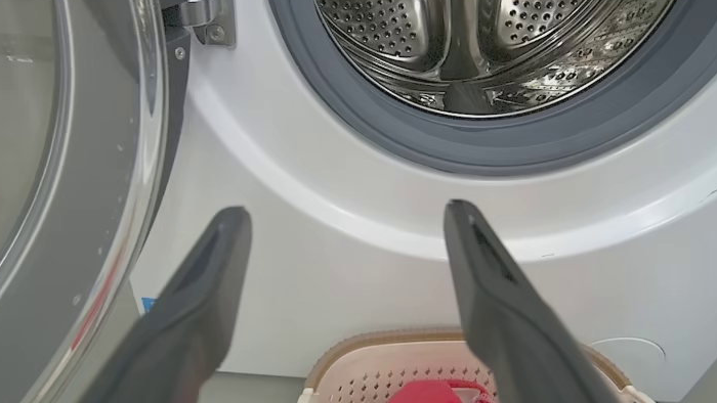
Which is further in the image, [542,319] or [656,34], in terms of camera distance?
[656,34]

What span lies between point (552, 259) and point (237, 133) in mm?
272

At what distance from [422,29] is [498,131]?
10.82 inches

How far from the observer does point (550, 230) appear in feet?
1.375

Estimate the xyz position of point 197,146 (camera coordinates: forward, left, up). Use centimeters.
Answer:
(34.9, 11.2, 3.8)

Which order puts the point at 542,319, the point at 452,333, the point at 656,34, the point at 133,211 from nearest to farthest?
the point at 542,319
the point at 133,211
the point at 656,34
the point at 452,333

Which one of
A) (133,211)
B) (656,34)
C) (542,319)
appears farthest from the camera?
(656,34)

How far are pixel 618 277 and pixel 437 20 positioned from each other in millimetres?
350

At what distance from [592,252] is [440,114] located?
0.164m

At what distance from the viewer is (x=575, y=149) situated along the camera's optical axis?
0.370 meters

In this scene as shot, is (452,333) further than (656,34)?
Yes

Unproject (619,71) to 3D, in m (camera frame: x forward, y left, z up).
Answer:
(0.369, -0.196, 0.098)

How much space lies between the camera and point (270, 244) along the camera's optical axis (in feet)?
1.359

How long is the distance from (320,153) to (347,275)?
0.117 meters

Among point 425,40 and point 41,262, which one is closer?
point 41,262

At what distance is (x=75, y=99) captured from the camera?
0.206 m

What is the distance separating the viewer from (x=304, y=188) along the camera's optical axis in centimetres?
39.3

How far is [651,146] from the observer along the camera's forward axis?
0.367 metres

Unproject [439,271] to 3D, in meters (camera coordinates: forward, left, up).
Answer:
(0.434, -0.067, -0.058)

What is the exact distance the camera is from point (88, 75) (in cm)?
20.3

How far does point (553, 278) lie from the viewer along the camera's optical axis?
1.444ft

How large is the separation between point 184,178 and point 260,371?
25.1 centimetres

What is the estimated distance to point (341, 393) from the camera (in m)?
0.446
